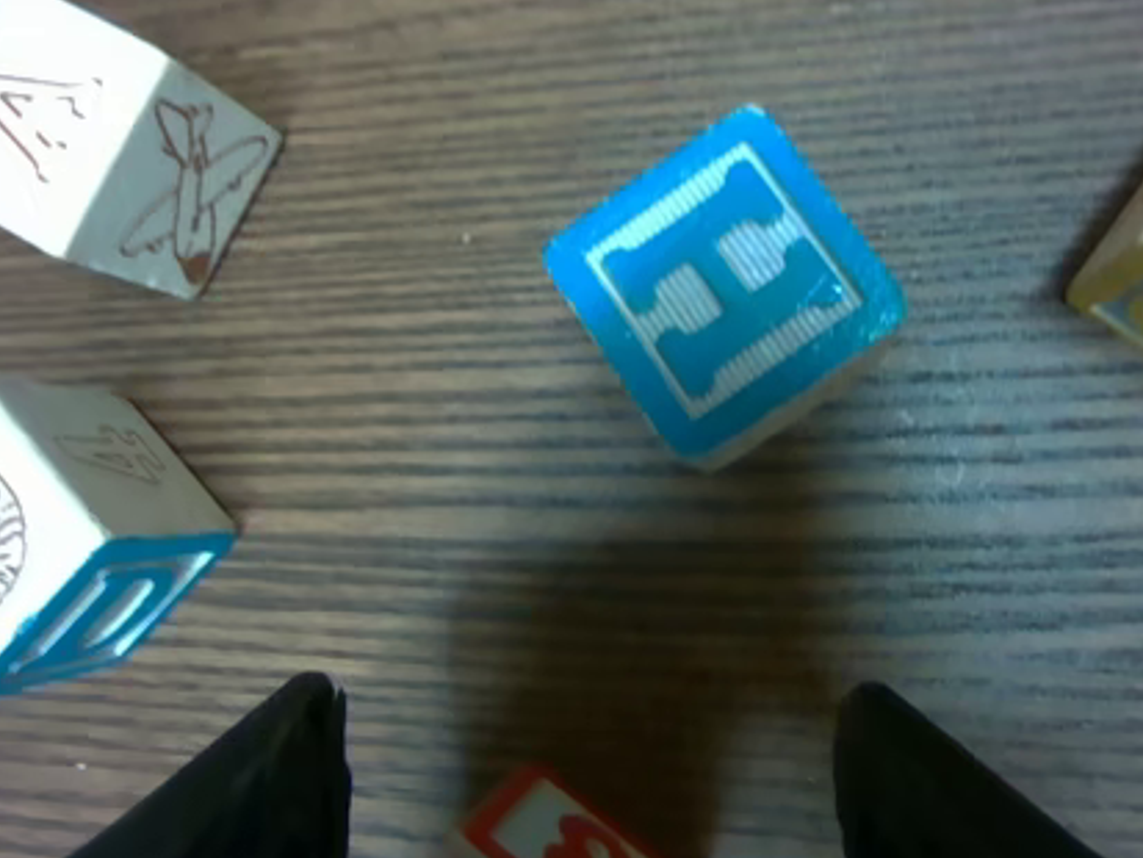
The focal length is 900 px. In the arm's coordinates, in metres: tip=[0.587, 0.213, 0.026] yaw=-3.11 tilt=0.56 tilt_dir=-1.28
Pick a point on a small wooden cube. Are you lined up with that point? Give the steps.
Small wooden cube: pixel (106, 156)
Spot straight below the gripper: (648, 668)
Gap right in the image ~ -0.069 m
Gap up in the image ~ 0.068 m
Image right, in the arm's axes = (cos(yaw), sin(yaw)) = (cos(-3.11), sin(-3.11)) = (-1.000, -0.032)
Image up, in the arm's axes = (-sin(yaw), cos(yaw)) = (0.032, -1.000)
Move = gap right * image right + gap up * image up = -0.069 * (-1.000, -0.032) + 0.068 * (0.032, -1.000) = (0.071, -0.066) m
New position = tip + move = (0.587, 0.213) + (0.071, -0.066) = (0.658, 0.147) m
Length of the move = sqrt(0.071**2 + (-0.066)**2) = 0.097 m
Lined up (within 0.02 m)? 0.097 >= 0.02, so no
